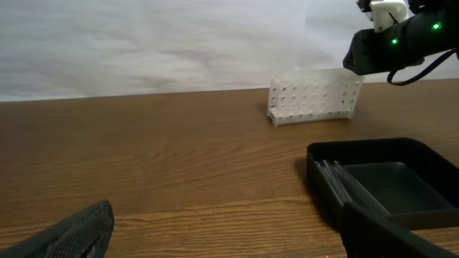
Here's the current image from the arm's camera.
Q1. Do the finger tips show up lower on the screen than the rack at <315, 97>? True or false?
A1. True

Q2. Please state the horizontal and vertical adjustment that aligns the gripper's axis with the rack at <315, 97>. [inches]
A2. Right: 6.3 in and down: 3.0 in

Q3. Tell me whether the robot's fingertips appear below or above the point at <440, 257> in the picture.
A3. Above

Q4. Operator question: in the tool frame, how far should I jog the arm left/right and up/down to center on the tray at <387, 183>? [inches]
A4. Right: 8.9 in and down: 5.8 in

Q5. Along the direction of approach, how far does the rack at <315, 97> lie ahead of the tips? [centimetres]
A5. About 38.7 cm

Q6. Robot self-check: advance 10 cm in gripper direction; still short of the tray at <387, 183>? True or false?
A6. True

